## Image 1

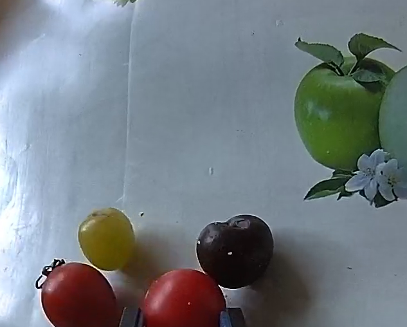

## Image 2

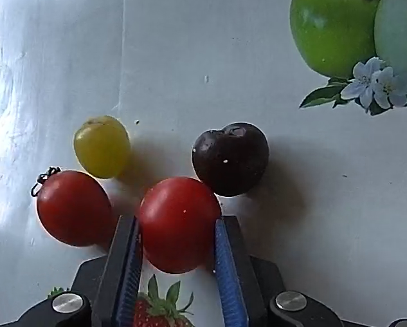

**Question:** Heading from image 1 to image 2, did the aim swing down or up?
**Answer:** down

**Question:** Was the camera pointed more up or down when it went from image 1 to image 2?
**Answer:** down

